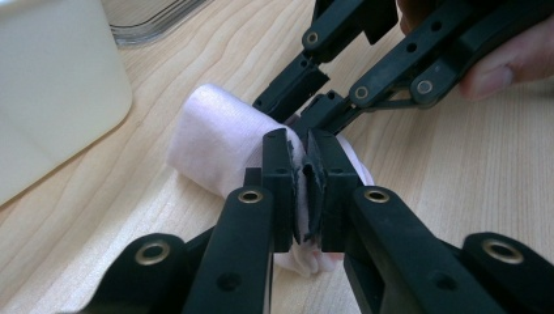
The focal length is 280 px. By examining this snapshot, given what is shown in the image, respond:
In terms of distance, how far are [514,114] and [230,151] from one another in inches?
7.93

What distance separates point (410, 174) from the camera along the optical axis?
156 millimetres

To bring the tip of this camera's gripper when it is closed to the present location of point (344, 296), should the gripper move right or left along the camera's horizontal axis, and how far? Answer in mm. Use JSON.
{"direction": "right", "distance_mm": 19}

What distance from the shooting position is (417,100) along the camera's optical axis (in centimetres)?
10.3

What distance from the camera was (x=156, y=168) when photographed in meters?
0.14

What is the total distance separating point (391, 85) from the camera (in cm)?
10.7

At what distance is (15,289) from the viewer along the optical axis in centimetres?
11.0

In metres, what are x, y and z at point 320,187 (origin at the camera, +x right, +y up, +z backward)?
(0.011, -0.007, -0.069)

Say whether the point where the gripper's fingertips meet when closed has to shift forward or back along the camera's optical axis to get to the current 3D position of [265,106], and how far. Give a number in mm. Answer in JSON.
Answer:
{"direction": "forward", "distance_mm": 21}

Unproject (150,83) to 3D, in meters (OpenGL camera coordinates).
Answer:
(-0.079, 0.046, -0.176)

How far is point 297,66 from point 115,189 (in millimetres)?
104

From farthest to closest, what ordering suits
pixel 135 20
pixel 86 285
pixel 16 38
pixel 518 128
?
1. pixel 135 20
2. pixel 518 128
3. pixel 86 285
4. pixel 16 38

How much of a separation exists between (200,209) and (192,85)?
8.4 centimetres

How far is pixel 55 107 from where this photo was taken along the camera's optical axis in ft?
0.39

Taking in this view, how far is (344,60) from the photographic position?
205 mm

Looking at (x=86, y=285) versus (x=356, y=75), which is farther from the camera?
(x=356, y=75)

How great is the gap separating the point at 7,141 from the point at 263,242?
0.397 feet

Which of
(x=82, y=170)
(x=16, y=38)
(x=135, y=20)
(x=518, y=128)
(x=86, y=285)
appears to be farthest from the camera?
(x=135, y=20)

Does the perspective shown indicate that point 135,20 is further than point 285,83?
Yes

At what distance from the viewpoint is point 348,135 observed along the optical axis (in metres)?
0.17

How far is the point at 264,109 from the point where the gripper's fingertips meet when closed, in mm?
36

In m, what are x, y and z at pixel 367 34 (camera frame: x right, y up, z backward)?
(0.046, 0.062, -0.143)

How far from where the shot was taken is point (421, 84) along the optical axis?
103 millimetres

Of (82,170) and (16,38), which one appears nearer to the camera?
(16,38)

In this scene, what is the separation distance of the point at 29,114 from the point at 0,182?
0.03m

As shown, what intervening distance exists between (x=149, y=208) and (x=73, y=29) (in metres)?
0.08

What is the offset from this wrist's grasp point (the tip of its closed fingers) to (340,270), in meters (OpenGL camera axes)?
(0.018, -0.048, -0.013)
